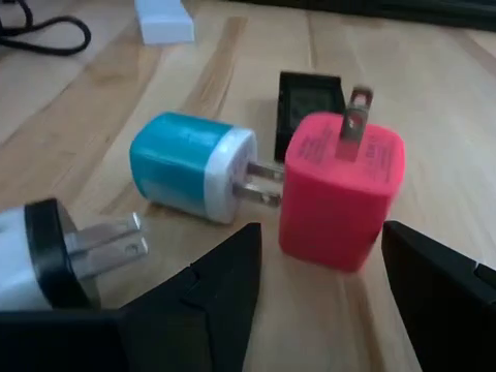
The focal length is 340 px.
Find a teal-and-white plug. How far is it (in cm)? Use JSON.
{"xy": [192, 164], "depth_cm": 10.5}
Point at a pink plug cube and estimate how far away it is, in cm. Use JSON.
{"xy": [342, 191], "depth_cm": 8.9}
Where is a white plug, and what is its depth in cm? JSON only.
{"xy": [31, 257], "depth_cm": 7.2}
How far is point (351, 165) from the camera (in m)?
0.092
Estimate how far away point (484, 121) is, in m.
0.203
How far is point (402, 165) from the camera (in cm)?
9.4
